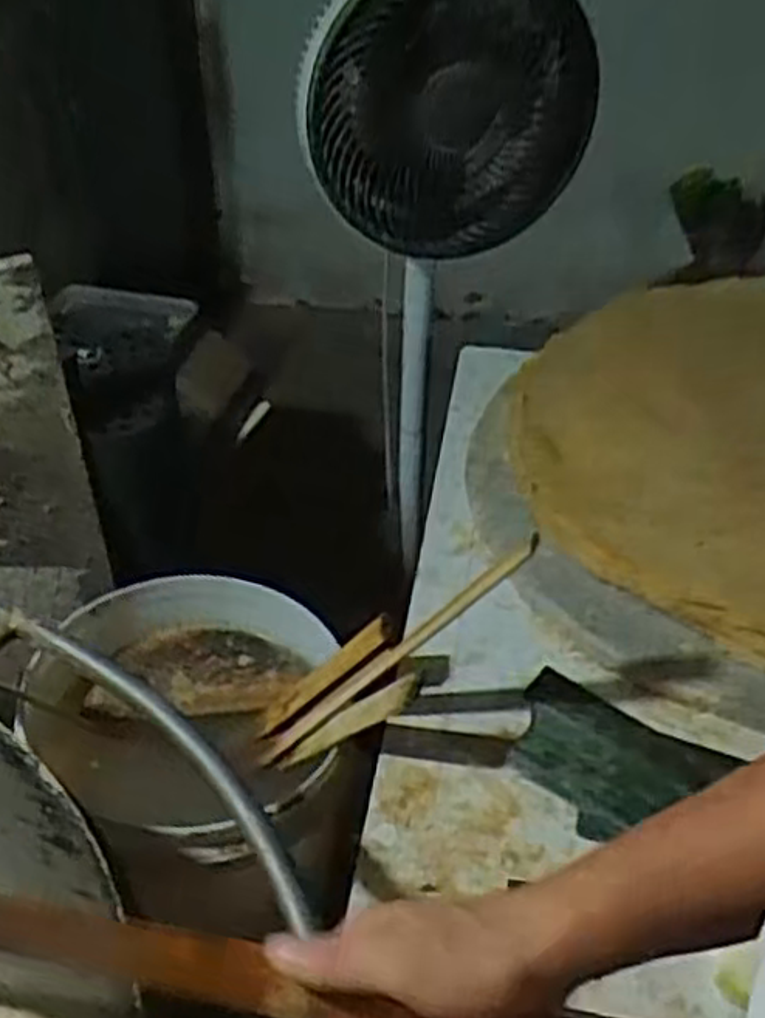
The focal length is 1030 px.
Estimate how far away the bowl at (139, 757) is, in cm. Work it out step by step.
Edge pixels: (34, 753), (334, 755)
Actual size ≈ 26.6 cm
Size in the image = √((334 - 34)² + (755 - 753)²) = 300 px
Depth = focal length × actual size / size in the image = 1030 × 26.6 / 300 = 91.3 cm
